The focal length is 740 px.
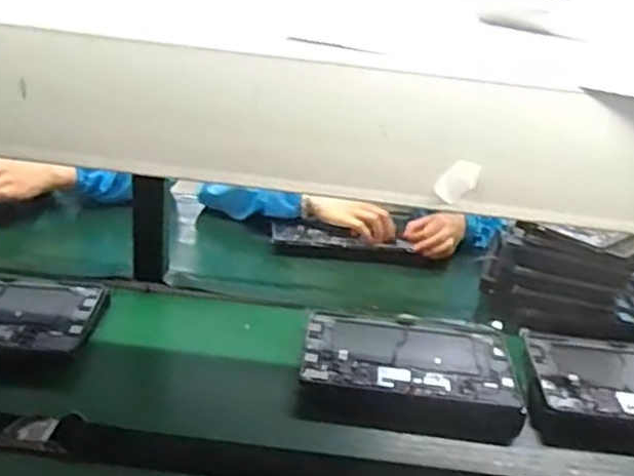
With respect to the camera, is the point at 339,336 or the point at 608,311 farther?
the point at 608,311

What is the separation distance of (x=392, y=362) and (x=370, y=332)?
0.07 m

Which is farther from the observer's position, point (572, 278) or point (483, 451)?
point (572, 278)

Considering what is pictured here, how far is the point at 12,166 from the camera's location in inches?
45.62

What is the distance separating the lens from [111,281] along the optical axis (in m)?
1.01

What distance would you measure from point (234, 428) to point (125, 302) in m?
0.25

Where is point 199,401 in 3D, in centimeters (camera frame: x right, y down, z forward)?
(-13.5, 18.7, 83.8)

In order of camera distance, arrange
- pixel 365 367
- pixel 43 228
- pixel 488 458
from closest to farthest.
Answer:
pixel 488 458 < pixel 365 367 < pixel 43 228

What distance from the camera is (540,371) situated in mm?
900

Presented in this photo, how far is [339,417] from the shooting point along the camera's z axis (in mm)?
846

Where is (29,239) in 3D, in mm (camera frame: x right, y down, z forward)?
(-490, 3, 1254)

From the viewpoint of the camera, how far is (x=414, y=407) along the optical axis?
842mm

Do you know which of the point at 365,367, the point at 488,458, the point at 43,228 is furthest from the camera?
the point at 43,228

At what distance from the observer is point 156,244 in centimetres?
103.2

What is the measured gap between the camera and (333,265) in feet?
3.92

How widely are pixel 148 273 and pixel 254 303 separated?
156 mm

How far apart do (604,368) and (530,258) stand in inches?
7.28

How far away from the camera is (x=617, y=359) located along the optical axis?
0.95 m

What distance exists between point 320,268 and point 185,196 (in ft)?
1.05

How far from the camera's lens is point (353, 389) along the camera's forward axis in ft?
2.76

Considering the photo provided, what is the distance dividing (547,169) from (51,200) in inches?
43.97

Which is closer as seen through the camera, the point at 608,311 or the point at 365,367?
the point at 365,367

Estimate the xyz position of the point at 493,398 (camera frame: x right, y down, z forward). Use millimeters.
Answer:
(204, 185, 852)
